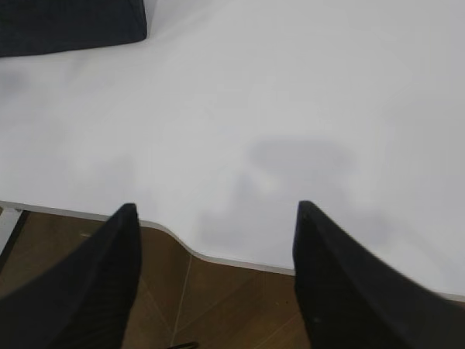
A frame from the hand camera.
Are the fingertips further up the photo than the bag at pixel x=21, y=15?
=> no
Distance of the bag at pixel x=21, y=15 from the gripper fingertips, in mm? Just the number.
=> 446
